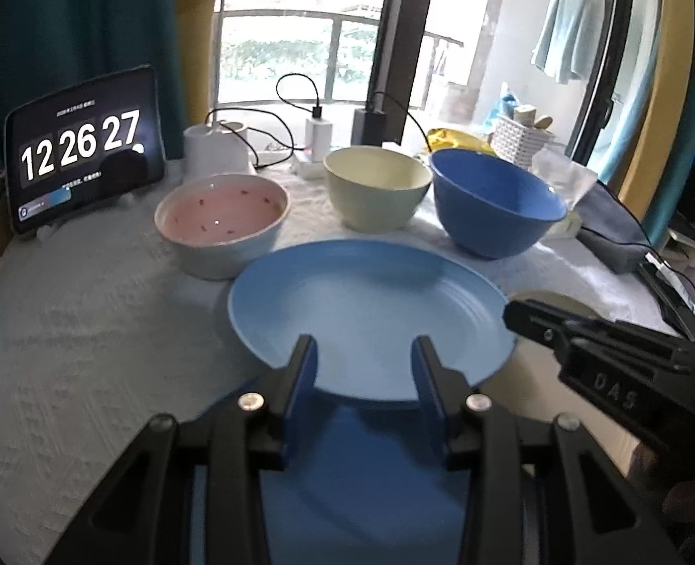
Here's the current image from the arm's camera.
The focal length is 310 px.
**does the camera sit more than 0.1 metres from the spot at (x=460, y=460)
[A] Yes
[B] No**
[B]

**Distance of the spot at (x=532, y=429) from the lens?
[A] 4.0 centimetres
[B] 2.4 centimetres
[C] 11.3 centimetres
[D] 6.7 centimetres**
[D]

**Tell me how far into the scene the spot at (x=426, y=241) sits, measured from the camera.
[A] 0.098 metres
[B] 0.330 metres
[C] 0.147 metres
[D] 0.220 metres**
[B]

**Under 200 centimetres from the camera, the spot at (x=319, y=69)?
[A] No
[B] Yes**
[B]

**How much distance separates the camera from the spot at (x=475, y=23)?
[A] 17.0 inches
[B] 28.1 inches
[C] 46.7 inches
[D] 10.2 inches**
[C]

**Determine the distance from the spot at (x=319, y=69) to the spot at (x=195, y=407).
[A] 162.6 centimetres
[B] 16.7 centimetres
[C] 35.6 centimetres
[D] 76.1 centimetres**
[A]

